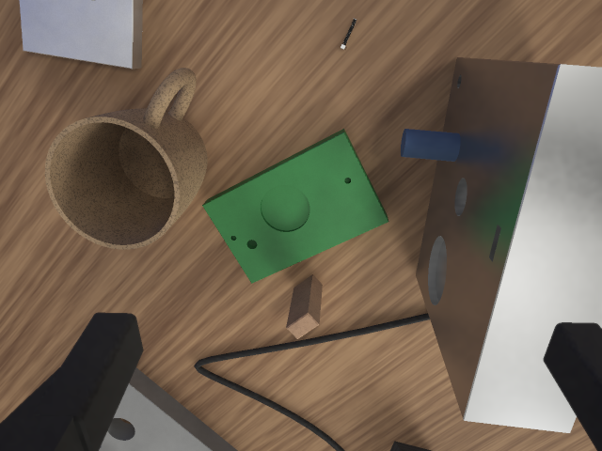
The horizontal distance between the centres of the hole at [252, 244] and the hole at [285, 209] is 4.0 cm.
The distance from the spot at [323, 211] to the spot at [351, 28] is 12.7 cm.
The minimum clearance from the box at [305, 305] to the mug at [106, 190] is 10.8 cm.
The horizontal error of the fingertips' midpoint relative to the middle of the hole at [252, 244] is 10.3 cm.
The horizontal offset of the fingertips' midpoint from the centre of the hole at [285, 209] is 6.4 cm.
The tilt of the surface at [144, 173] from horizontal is 0 degrees.
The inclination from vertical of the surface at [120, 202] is 5 degrees.
